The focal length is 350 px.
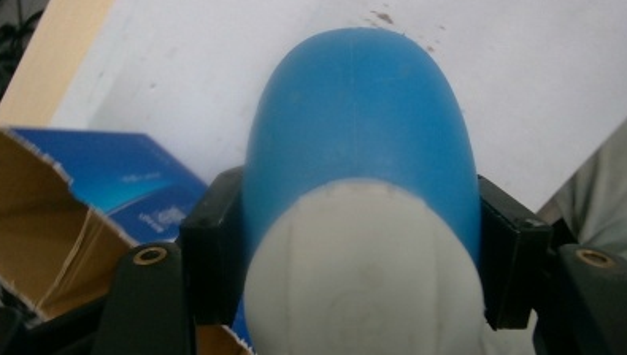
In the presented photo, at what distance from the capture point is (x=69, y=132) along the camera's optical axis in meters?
0.304

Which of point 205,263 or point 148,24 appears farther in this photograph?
point 148,24

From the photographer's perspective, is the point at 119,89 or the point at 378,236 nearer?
the point at 378,236

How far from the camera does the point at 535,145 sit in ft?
1.094

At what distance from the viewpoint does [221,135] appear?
1.275 feet

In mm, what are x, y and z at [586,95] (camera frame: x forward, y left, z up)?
(321, -256, 76)

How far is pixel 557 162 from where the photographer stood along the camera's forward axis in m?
0.331

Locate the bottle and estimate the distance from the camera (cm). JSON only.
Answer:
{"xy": [361, 132], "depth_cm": 7.2}

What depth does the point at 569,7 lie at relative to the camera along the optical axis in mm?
314

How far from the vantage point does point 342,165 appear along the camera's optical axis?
0.225 feet

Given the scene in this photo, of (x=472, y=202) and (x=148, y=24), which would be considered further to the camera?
(x=148, y=24)

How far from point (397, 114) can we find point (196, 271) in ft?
0.184

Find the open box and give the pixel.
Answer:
[72,195]

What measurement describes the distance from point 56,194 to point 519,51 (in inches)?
18.78

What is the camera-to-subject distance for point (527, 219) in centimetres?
7.5

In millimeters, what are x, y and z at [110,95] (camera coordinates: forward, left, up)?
(409, 242, 97)

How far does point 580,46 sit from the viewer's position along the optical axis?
0.317 meters

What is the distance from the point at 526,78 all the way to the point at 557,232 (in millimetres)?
321

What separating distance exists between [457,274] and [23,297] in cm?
32.6
